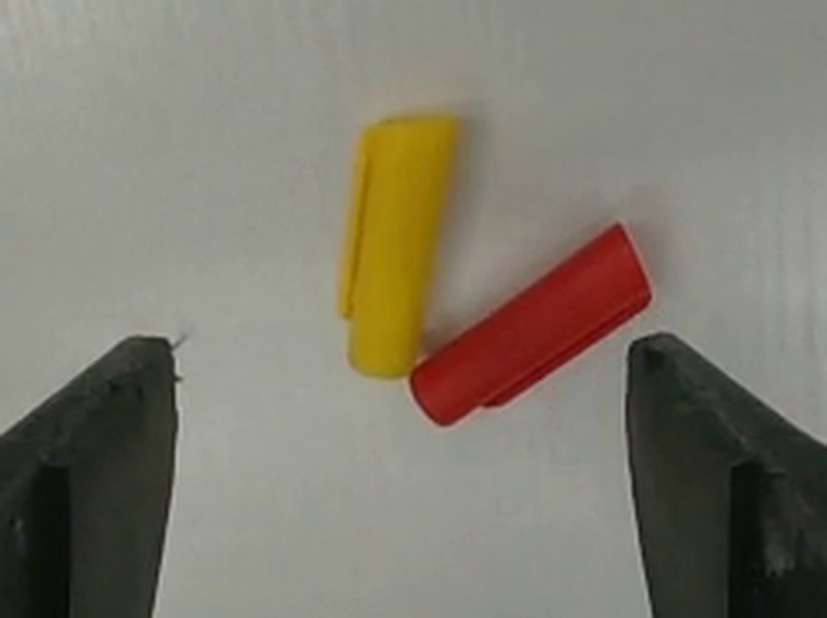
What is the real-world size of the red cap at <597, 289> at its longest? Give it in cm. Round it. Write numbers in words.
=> four centimetres
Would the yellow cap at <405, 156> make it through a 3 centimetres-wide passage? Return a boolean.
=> true
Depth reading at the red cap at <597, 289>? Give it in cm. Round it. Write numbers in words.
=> twenty centimetres
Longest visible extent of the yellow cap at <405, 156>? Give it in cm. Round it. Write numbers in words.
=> four centimetres
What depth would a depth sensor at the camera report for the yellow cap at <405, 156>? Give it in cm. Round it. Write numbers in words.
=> nineteen centimetres
